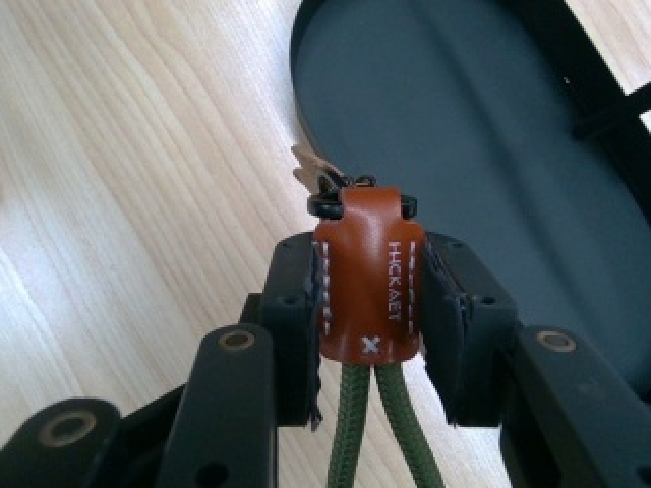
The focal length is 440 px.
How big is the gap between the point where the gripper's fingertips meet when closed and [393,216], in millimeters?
34

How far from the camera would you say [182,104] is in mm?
252

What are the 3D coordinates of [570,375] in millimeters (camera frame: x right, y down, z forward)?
(34, 18, 61)

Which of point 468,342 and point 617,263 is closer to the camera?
point 468,342

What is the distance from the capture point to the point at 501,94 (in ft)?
0.846

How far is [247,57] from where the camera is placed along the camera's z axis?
25.5 cm

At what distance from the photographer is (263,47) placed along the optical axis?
25.6cm

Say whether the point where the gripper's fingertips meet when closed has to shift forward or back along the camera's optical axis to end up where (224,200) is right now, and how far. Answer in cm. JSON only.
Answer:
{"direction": "forward", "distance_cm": 13.7}

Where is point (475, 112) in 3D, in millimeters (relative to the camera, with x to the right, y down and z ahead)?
(87, -77, 257)

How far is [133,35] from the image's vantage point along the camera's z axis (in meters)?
0.255

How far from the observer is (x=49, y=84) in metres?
0.252

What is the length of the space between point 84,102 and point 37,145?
3.5 centimetres

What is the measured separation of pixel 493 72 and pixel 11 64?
278 mm

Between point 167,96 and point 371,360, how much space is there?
22.3 centimetres

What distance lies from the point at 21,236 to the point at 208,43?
0.151 m

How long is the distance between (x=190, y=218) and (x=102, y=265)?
0.178 feet

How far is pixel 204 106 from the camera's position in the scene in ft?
0.829

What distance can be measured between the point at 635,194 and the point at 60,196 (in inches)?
12.88

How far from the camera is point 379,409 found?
0.797ft

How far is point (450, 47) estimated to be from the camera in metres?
0.259

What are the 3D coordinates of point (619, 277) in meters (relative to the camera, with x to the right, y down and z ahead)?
(0.168, 0.019, 0.250)

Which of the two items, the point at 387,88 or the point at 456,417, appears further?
the point at 387,88

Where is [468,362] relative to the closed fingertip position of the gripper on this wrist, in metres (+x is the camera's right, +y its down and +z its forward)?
(0.013, 0.013, -0.040)

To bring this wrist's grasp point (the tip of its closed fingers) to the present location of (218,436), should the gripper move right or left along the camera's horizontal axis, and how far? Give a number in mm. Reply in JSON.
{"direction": "left", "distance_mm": 23}

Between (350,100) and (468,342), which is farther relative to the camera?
(350,100)
